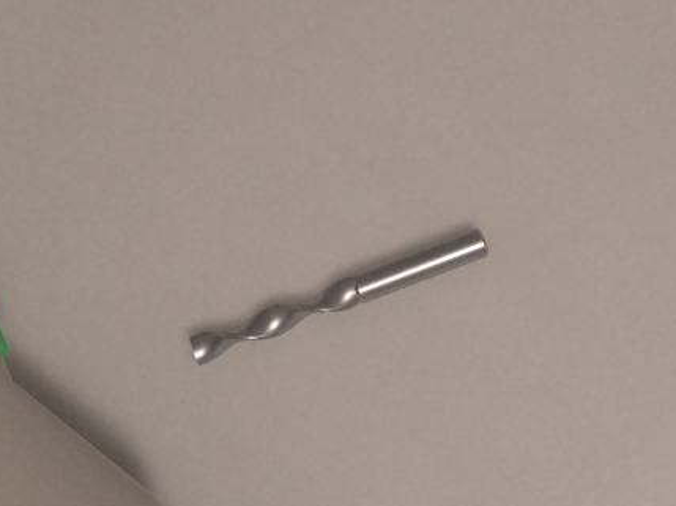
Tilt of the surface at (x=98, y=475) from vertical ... 23°
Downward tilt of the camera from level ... 78°
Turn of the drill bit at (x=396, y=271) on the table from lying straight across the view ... 20°
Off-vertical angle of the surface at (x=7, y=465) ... 55°
